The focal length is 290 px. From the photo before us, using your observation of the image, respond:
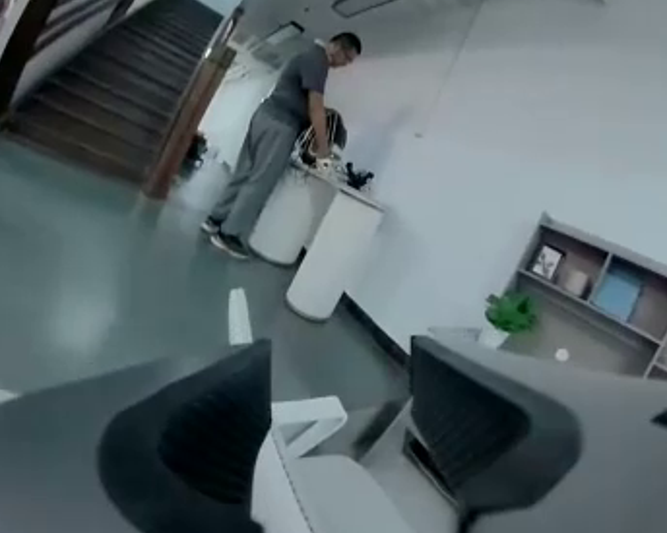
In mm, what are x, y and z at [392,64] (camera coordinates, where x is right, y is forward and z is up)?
(535, 2168, 1778)

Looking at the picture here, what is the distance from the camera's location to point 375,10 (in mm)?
2232

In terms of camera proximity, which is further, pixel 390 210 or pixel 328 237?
pixel 390 210

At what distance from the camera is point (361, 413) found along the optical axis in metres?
1.135

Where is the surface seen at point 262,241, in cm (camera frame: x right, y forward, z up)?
(-49.4, 202.4, 16.6)

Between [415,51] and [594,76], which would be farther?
[415,51]

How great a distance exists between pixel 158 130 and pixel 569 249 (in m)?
3.156

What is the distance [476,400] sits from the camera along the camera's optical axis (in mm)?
79

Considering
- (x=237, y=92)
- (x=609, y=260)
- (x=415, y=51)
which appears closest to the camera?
(x=609, y=260)

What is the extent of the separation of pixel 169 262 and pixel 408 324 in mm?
1301

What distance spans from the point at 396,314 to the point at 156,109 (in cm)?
283.0

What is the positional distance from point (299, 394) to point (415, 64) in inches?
94.26

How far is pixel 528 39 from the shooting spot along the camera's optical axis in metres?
1.214

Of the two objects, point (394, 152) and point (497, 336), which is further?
point (394, 152)

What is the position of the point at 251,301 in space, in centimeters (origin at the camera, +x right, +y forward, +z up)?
(-41.9, 150.8, -18.6)

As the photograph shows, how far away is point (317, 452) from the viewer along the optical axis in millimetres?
919

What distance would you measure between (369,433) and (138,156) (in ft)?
8.536

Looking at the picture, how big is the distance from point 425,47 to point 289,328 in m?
2.334

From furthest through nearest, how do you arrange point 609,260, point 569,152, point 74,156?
point 74,156
point 569,152
point 609,260

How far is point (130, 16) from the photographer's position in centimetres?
234.7

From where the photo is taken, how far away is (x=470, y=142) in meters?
1.491

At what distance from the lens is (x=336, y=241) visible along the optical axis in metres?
1.527

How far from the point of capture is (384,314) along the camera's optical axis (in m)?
1.760
